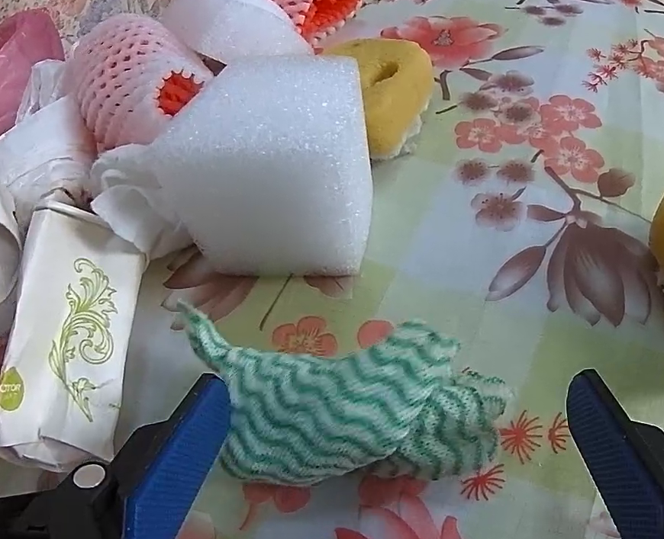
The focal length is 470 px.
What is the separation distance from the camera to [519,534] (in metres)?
0.114

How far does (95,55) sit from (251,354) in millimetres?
179

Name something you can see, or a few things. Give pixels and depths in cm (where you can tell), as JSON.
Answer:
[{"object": "ring sponge", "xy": [390, 88]}, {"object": "green-print tissue pack", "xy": [69, 340], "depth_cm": 15.1}, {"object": "white foam block", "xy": [275, 165], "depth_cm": 13.0}, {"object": "green-and-white wavy cloth", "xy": [352, 416], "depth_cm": 11.4}, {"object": "flowered table", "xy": [626, 134], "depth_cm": 18.5}]

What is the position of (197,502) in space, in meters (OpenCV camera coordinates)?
(-0.048, 0.079, 0.142)

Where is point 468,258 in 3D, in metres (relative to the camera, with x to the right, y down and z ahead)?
(0.050, -0.004, 0.169)

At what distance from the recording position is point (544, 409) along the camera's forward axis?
132 millimetres

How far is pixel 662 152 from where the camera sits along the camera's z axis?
174mm

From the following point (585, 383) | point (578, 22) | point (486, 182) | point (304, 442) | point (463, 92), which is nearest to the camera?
point (585, 383)

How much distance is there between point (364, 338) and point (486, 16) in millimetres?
235

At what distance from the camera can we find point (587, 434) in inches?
3.66

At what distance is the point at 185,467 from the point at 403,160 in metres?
0.158

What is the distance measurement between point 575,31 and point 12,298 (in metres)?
0.333

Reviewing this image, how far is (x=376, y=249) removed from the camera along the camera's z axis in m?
0.181

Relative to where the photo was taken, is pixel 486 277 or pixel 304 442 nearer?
pixel 304 442

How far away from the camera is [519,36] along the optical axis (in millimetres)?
246

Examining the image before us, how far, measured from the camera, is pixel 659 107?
0.625ft

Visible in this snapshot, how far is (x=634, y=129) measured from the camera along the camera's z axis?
0.609 ft

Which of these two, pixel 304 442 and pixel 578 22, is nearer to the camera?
pixel 304 442
